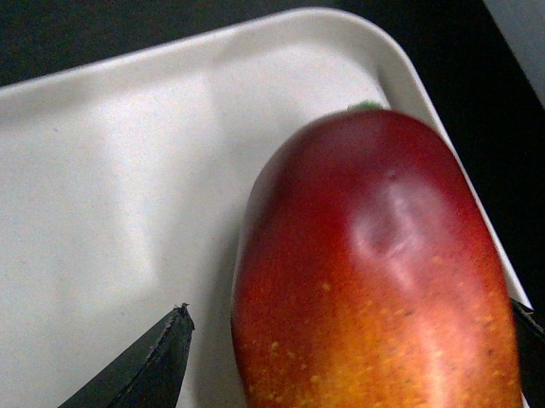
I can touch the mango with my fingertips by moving 0.3 cm to the right, 2.6 cm up and 2.4 cm back.
